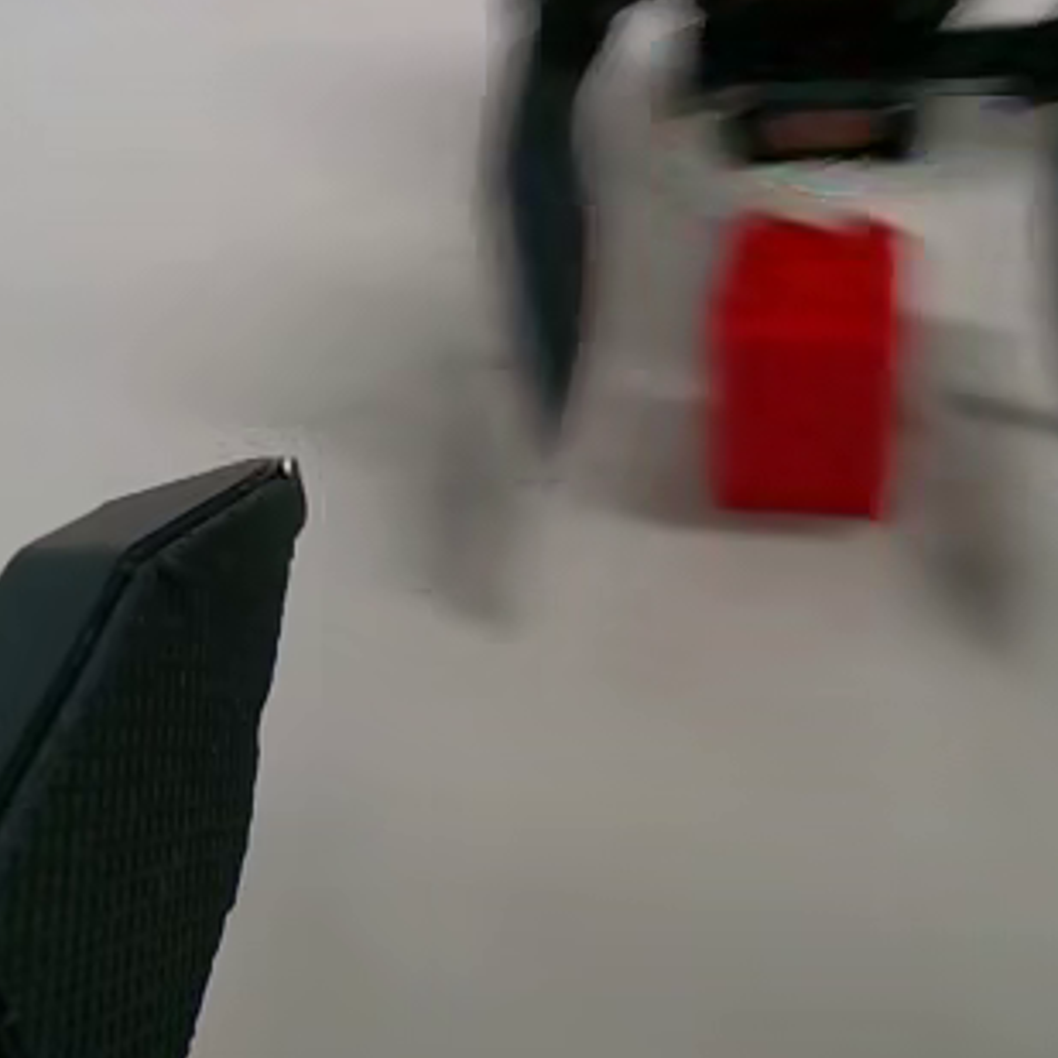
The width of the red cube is 2.9 cm.
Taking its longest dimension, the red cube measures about 4.7 cm.
